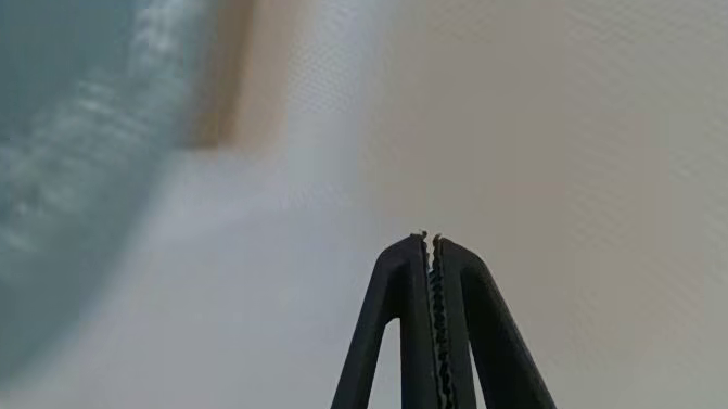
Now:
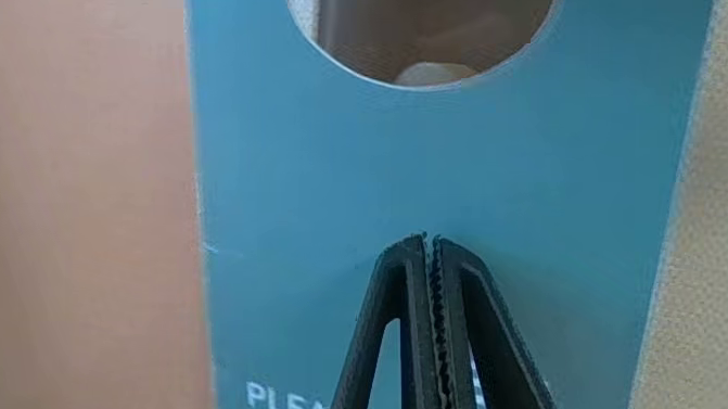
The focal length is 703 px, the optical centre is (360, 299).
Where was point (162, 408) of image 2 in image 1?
out of view
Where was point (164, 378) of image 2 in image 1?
out of view
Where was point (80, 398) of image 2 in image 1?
out of view
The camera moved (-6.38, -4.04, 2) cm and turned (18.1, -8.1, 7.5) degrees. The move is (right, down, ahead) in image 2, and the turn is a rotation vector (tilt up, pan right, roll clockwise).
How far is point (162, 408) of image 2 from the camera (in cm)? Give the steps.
Same point in image 1: out of view, so can't triangulate
Depth ≈ 31.2 cm
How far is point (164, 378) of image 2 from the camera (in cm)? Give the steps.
Same point in image 1: out of view, so can't triangulate
Depth ≈ 30.6 cm
